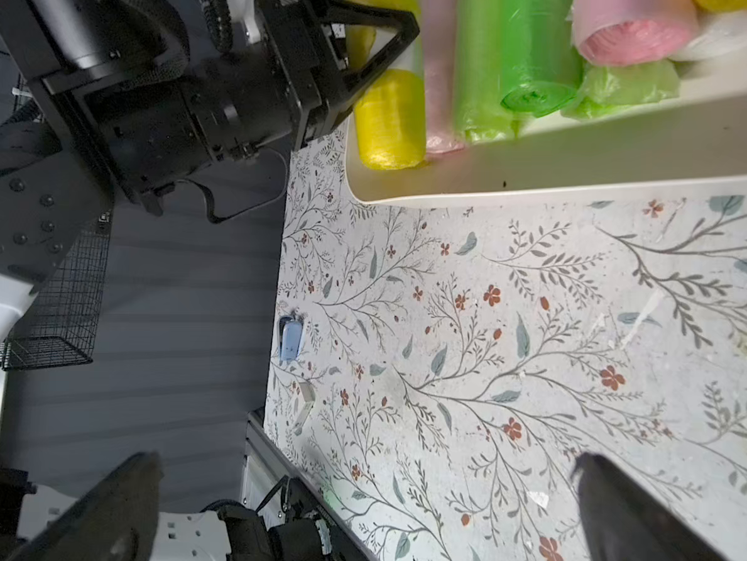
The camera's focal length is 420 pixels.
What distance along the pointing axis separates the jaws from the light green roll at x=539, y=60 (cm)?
Approximately 19.4 centimeters.
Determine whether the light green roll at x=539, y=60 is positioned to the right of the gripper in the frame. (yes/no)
Yes.
